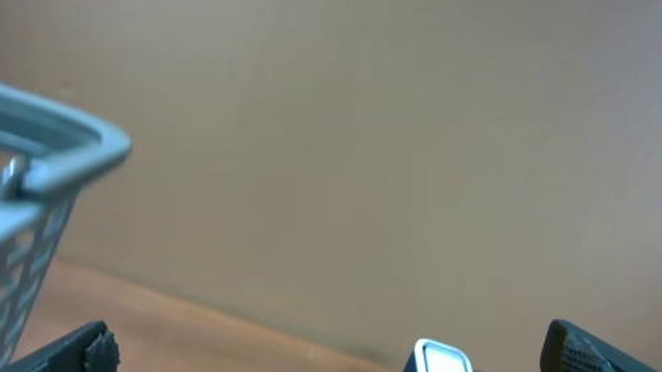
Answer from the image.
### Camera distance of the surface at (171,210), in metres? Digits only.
0.647

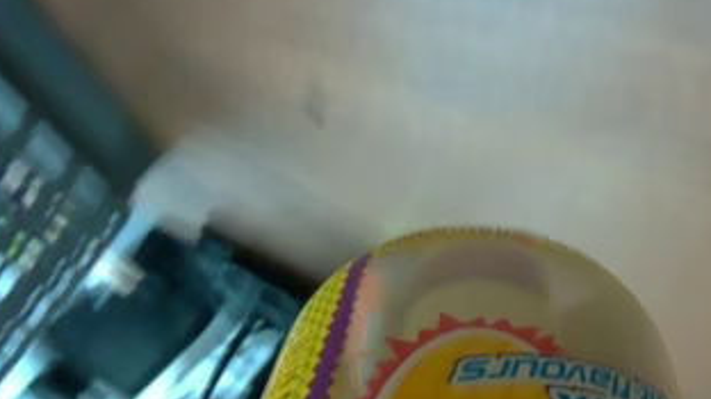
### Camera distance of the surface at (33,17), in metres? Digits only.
0.434

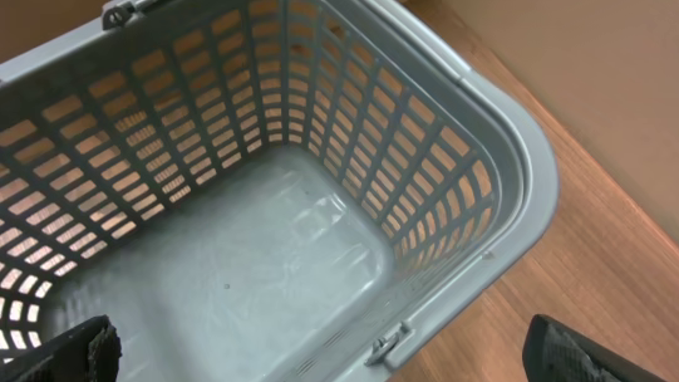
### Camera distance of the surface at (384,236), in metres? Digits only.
0.477

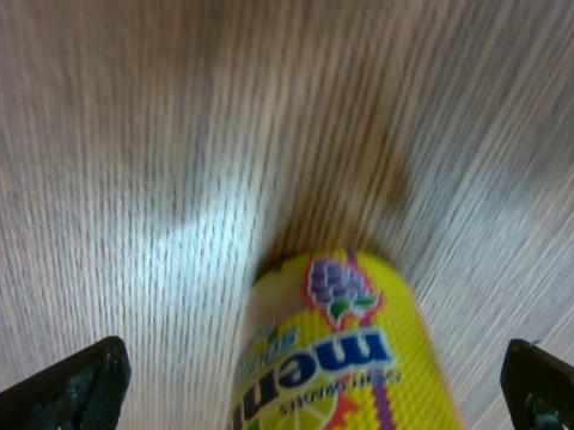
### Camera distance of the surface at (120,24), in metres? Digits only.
0.090

